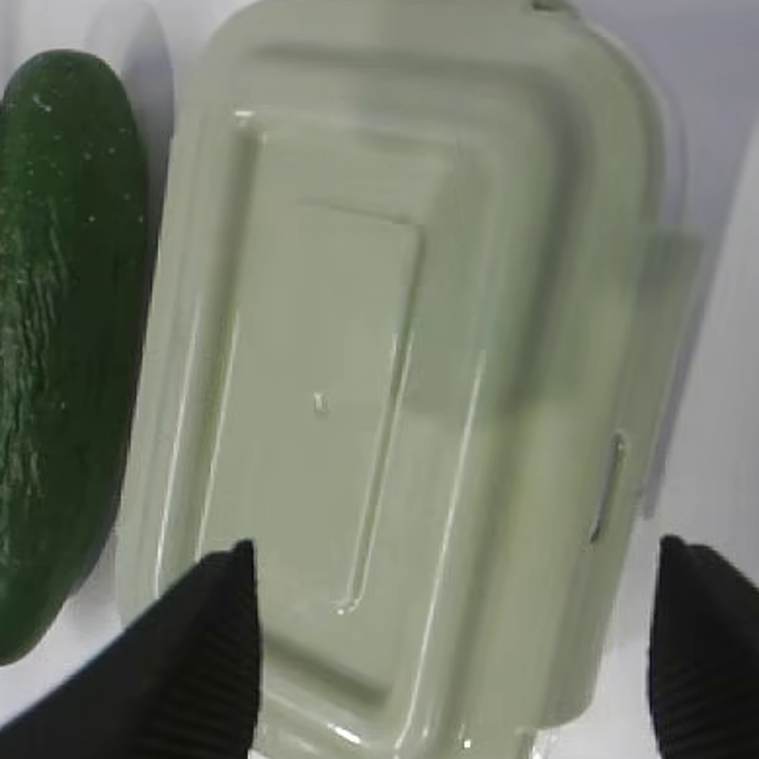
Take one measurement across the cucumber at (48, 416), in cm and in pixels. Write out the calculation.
Physical size ~ 16.4 cm
Endpoints: (23, 653), (88, 56)
Apparent size = sqrt((88 - 23)**2 + (653 - 56)**2) = 601 px
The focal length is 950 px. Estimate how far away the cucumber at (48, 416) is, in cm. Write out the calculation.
Depth = focal length * physical size / apparent size = 950 * 16.4 / 601 = 25.9 cm
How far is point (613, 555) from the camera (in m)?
0.160
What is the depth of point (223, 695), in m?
0.104
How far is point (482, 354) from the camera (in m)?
0.149
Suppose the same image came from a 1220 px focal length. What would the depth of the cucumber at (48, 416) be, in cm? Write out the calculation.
Depth = focal length * physical size / apparent size = 1220 * 16.4 / 601 = 33.3 cm
